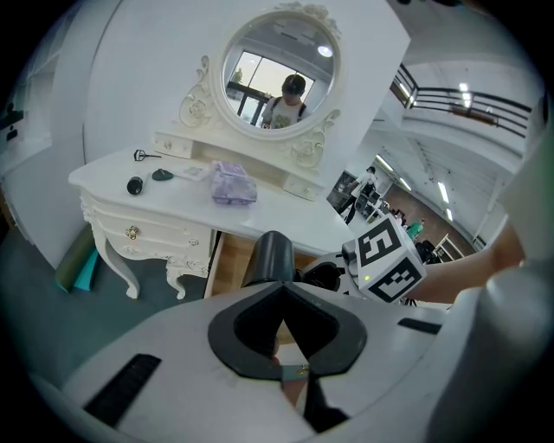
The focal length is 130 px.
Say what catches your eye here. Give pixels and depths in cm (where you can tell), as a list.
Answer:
- dryer [270,257]: 16.5 cm
- oval mirror [280,69]

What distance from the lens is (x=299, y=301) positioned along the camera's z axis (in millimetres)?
82

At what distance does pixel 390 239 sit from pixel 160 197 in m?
0.395

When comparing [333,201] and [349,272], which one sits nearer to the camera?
[349,272]

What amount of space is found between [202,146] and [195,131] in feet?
0.278

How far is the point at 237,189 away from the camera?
27.9 centimetres

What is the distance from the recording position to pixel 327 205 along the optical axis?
2.038 feet

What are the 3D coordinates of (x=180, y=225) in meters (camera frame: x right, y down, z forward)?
(-0.218, 0.012, 0.249)

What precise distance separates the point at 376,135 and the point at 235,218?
14.723 feet

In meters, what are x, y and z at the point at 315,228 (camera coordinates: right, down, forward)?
(0.110, 0.026, 0.384)

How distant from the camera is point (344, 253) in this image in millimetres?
176

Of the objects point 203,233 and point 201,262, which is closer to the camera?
point 203,233

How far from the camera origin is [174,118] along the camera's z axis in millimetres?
376

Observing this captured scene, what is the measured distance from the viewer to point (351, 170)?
3.378 metres

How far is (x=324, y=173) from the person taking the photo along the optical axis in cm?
63.8

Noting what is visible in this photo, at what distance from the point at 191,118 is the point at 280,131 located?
374 millimetres

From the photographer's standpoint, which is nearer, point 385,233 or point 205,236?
point 385,233

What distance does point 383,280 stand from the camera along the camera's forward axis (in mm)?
104
